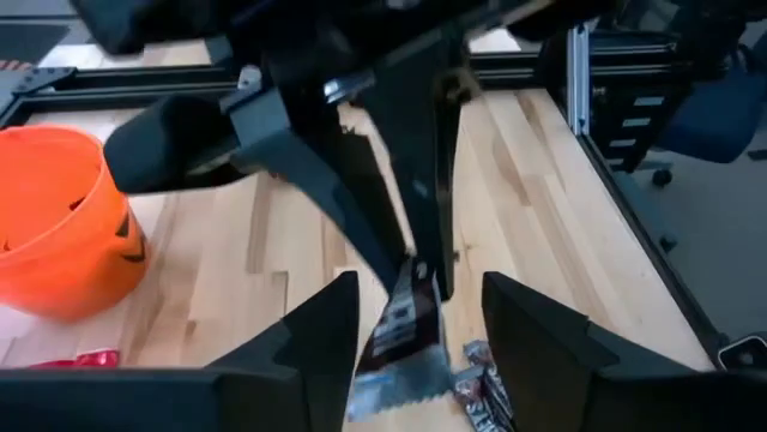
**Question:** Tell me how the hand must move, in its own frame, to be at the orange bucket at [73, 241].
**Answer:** 23.6 centimeters left, 5.4 centimeters down, 15.7 centimeters forward.

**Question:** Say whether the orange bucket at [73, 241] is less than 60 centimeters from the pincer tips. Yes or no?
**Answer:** Yes.

